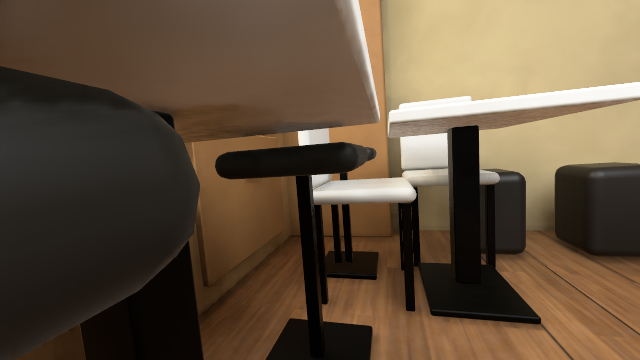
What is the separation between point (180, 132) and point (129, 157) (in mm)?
600

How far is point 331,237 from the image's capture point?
6.621 ft

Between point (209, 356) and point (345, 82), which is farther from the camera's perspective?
point (209, 356)

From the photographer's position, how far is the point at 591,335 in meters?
0.830

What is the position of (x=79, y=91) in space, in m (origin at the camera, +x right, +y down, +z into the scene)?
(-0.060, -0.022, 0.064)

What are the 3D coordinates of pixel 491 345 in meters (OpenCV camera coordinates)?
(0.549, 0.529, 0.820)

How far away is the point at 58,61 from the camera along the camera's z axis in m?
0.176

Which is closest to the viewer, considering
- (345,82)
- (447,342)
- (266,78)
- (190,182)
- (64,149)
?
(64,149)

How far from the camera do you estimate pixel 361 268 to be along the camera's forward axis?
53.90 inches

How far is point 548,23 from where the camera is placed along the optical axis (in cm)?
168.8

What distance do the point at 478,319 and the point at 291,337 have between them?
2.241 feet

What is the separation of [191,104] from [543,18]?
2.343 metres

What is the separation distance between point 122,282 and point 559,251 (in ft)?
6.653

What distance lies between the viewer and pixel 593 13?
1.625 meters

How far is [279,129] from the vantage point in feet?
2.215

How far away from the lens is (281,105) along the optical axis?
37.5 centimetres

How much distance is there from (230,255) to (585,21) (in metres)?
2.572

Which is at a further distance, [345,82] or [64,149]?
[345,82]

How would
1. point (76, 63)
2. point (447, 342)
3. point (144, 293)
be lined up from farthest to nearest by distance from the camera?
point (447, 342) → point (144, 293) → point (76, 63)

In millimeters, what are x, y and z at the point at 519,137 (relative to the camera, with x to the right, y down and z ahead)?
(1400, -298, 1797)

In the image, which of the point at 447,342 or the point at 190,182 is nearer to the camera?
the point at 190,182

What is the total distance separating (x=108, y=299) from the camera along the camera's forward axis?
67 mm

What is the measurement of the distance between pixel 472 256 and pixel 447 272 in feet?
0.728
